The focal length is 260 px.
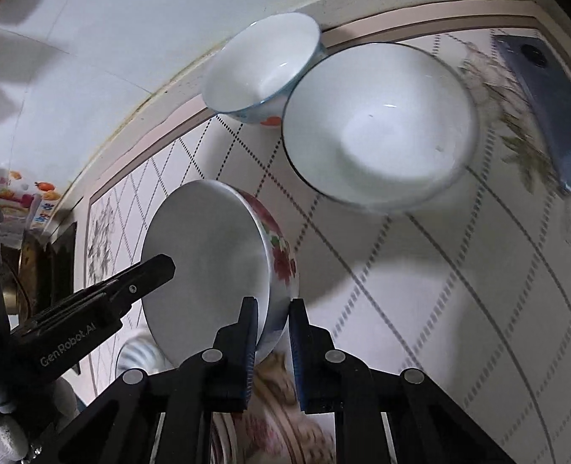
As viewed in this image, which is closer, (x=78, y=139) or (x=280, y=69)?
(x=280, y=69)

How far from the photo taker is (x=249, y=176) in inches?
9.07

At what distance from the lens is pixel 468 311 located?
0.128m

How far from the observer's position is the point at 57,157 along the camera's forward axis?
356mm

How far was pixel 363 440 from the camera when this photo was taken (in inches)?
1.67

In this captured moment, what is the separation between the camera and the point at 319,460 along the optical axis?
0.150m

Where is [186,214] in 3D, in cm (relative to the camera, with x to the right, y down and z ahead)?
(-6.2, -1.1, 15.7)

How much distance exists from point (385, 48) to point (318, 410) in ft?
0.600

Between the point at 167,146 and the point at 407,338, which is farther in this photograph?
the point at 167,146

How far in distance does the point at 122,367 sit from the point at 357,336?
0.261 m

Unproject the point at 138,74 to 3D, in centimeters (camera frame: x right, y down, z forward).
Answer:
(-18.6, -20.5, 25.1)

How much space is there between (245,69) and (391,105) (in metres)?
0.136

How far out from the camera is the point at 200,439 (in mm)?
43

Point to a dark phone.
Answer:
(552, 108)

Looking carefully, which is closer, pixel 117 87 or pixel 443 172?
pixel 443 172

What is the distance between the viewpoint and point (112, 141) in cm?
35.4

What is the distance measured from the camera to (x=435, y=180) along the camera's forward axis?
149mm

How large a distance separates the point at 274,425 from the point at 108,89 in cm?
43.8
